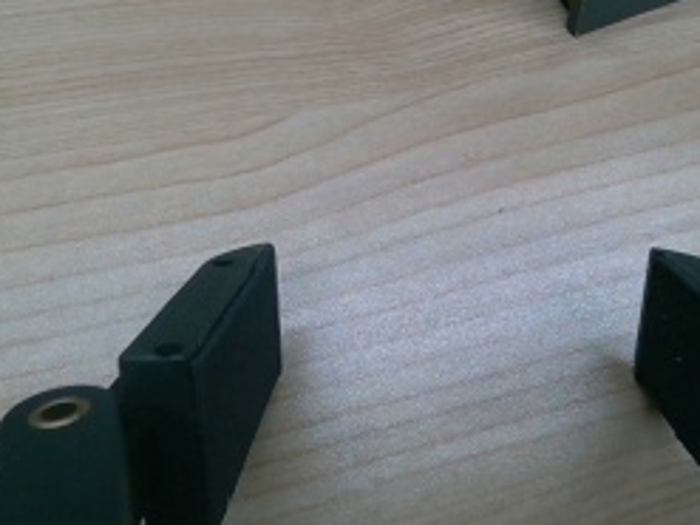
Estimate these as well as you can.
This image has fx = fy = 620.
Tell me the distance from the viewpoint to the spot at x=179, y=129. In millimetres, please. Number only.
138
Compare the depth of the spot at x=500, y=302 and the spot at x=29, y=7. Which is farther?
spot at x=29, y=7
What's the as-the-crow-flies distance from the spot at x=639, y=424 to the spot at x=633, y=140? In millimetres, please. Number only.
62
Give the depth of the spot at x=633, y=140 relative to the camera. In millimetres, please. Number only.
129
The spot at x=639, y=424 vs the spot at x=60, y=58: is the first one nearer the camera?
yes
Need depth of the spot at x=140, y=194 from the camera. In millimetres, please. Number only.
130
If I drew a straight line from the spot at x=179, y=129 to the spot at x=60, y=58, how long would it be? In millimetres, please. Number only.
39
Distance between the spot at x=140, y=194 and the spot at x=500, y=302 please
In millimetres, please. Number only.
76
